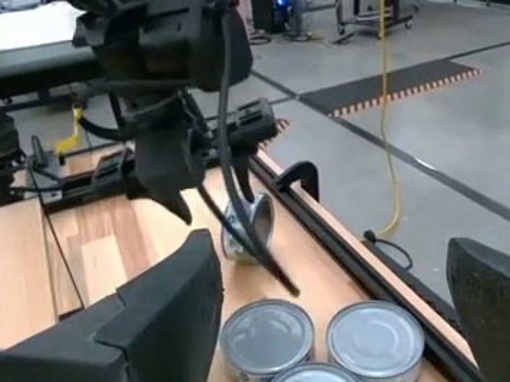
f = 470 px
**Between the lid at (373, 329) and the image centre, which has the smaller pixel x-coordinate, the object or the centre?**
the centre

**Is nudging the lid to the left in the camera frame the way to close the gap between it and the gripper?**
yes

